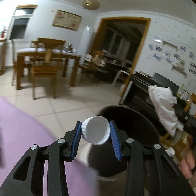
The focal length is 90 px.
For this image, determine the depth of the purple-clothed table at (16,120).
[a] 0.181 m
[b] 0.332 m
a
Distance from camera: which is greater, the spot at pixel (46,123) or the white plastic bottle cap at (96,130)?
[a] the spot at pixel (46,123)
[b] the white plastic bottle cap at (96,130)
a
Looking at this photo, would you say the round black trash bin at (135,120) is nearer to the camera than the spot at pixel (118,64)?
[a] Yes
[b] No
a
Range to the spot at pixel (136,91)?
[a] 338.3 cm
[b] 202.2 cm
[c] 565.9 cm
b
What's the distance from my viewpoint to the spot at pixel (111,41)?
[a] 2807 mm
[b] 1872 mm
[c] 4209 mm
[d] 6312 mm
c
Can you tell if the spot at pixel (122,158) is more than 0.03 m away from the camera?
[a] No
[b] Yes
b
